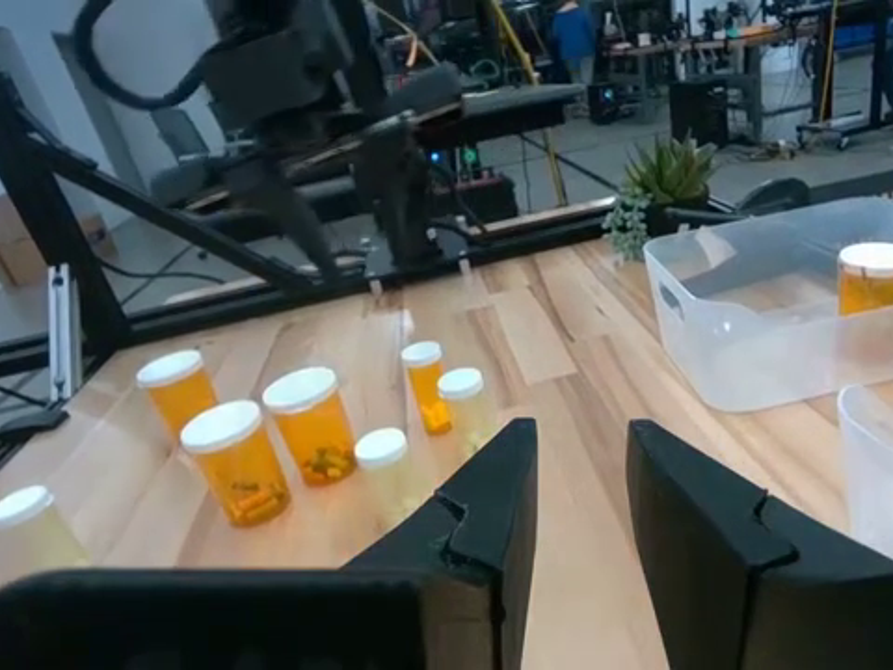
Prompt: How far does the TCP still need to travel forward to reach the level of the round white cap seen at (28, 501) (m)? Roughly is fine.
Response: 0.16

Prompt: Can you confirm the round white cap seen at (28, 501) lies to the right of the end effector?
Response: nope

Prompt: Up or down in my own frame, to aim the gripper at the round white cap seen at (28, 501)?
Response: down

